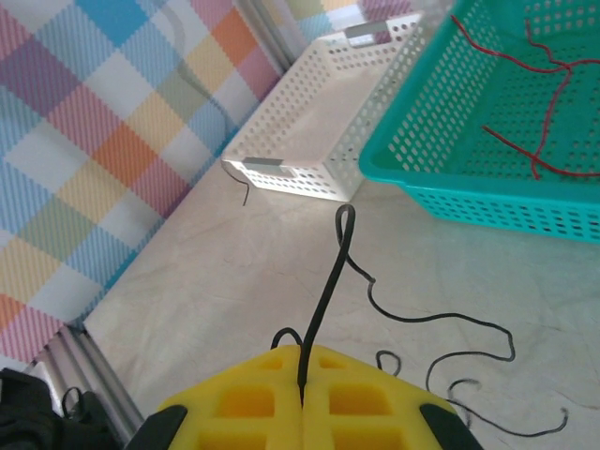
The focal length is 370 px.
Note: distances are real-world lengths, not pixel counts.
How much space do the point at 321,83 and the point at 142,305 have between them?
0.479m

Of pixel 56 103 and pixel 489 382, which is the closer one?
pixel 489 382

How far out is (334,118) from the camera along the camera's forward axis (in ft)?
1.968

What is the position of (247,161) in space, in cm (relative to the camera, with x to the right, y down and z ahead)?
(-6.4, -8.7, 49.4)

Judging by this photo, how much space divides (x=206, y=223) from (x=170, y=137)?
0.232 m

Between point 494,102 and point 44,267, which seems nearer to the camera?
point 494,102

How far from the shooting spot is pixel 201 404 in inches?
2.55

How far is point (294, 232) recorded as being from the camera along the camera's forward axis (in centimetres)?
49.0

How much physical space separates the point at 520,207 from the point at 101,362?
57.1cm

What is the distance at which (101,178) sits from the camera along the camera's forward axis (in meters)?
0.664

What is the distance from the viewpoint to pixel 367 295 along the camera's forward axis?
1.226ft

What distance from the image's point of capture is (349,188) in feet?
1.500

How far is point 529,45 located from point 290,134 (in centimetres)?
35.3

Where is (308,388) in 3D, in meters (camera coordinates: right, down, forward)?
(0.003, 0.031, 0.069)

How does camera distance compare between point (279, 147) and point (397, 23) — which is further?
point (279, 147)

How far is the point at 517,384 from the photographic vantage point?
264 mm

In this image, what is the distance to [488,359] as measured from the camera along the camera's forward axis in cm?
28.4
